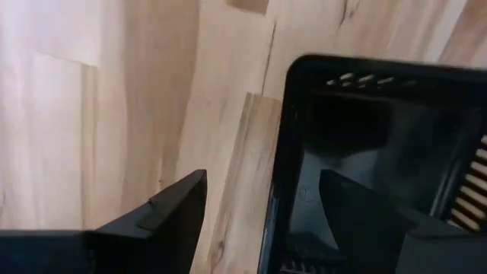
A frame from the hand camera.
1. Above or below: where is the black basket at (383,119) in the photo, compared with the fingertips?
Above.
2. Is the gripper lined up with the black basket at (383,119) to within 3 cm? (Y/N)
N.
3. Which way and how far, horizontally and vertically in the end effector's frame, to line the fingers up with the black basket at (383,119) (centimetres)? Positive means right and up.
[6.3, 2.1]
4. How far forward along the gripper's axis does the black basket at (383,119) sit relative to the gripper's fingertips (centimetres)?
3.0
